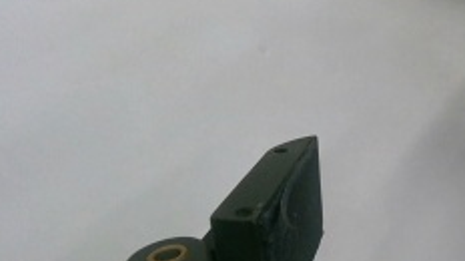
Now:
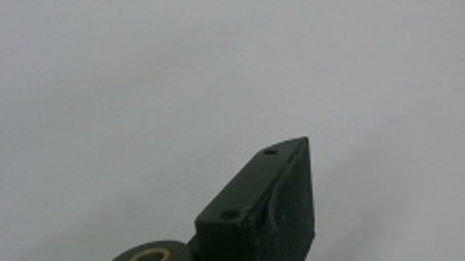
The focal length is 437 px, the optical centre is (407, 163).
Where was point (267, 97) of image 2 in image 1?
[172, 219]
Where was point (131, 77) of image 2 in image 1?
[20, 226]
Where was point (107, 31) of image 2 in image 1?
out of view
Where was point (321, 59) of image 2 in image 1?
[228, 165]
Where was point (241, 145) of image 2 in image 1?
out of view
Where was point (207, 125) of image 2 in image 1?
out of view
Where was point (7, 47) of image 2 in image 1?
out of view
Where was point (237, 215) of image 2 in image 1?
on the gripper
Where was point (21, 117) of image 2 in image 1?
out of view
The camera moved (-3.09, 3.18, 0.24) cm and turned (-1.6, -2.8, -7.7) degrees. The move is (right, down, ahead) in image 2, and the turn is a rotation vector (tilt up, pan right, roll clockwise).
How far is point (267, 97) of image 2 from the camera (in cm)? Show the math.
Same point in image 1: (172, 219)
Lens distortion: small
With the camera's turn undone = (172, 219) rotated by (1.6, 2.8, 7.7) degrees = (195, 176)
Shift in y = 176 - 97 = 79 px
Pixels from centre = 176 - 163 = 13 px
Depth = (focal length * move down - pixels from centre * move ahead) / shift = (437 * 3.18 - 13 * 0.24) / 79 = (1389.66 - 3.12) / 79 = 1386.54 / 79 = 17.6 cm
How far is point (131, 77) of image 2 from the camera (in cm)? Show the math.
Same point in image 1: (20, 226)
Lens distortion: small
With the camera's turn undone = (20, 226) rotated by (1.6, 2.8, 7.7) degrees = (53, 163)
Shift in y = 163 - 77 = 86 px
Pixels from centre = 163 - 163 = 0 px
Depth = (focal length * move down - pixels from centre * move ahead) / shift = (437 * 3.18 - 0 * 0.24) / 86 = (1389.66 - 0) / 86 = 1389.66 / 86 = 16.2 cm
